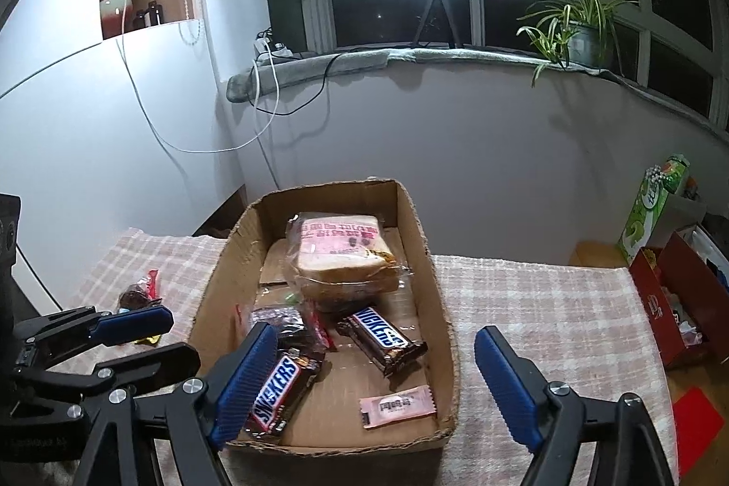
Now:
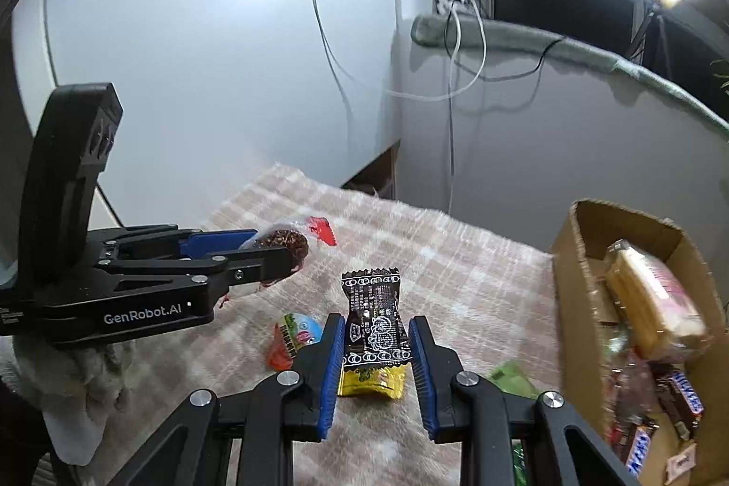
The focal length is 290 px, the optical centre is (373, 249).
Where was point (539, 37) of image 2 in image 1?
[320, 62]
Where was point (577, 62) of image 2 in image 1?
[354, 70]
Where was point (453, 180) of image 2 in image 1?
hidden
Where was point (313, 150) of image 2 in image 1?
[159, 212]
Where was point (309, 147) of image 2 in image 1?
[156, 210]
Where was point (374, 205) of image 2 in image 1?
[171, 241]
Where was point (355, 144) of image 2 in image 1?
[196, 198]
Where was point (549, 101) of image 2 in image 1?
[341, 113]
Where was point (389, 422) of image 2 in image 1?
hidden
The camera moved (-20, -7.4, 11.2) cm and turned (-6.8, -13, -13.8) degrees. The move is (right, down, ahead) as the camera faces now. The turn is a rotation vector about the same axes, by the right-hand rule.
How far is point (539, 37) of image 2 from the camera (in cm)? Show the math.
Match in image 1: (320, 62)
Lens distortion: too large to triangulate
Depth ≈ 35.4 cm
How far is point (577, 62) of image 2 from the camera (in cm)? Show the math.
Match in image 1: (354, 70)
Lens distortion: too large to triangulate
Depth ≈ 34.3 cm
